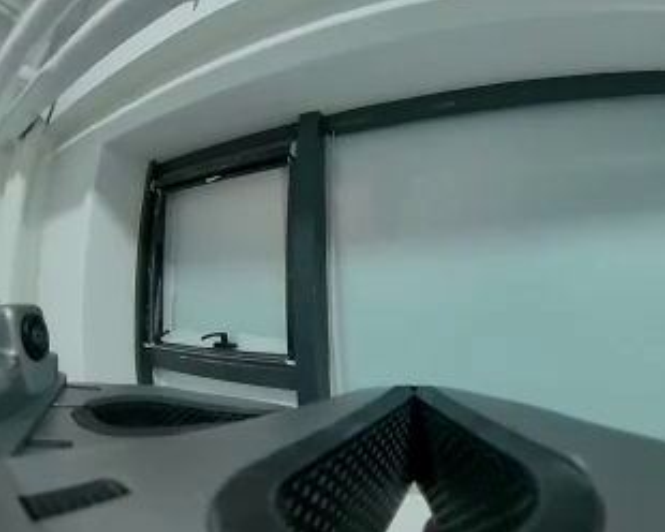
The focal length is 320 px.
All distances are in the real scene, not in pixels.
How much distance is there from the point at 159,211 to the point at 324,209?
90.2 centimetres

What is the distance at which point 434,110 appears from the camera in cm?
95.1

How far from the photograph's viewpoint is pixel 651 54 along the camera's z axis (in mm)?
535

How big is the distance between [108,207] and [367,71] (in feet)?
4.13

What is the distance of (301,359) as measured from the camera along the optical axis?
1043 mm

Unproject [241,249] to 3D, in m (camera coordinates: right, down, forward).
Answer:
(-0.365, -0.061, 1.318)

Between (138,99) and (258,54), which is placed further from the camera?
(138,99)

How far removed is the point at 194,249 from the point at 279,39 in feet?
3.10

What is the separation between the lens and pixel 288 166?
1191 millimetres

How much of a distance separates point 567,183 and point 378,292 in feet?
2.26

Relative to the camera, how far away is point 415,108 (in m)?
0.97

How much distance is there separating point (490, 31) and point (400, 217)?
61.4 centimetres

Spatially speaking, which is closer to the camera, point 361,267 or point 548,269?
point 548,269

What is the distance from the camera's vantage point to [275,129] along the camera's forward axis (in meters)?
1.21

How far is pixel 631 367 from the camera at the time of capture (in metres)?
0.67

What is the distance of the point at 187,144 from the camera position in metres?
1.36

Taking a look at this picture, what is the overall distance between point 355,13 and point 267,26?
31.4 centimetres

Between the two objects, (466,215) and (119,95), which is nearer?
(466,215)

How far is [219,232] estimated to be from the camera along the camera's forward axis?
1378 millimetres

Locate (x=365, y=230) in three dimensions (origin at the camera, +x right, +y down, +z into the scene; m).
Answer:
(0.109, -0.117, 1.079)

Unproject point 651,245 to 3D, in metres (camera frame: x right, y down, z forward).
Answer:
(0.904, -0.038, 0.654)
